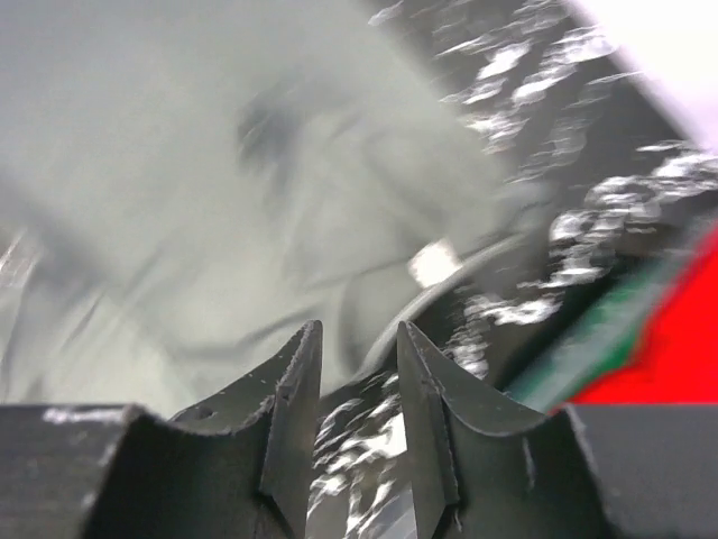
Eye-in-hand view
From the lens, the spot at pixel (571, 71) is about 36 cm away.
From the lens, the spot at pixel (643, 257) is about 37 cm away.
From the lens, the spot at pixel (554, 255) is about 36 cm away.
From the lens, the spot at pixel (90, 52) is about 32 cm away.
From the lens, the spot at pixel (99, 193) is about 32 cm away.
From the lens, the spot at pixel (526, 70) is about 36 cm away.
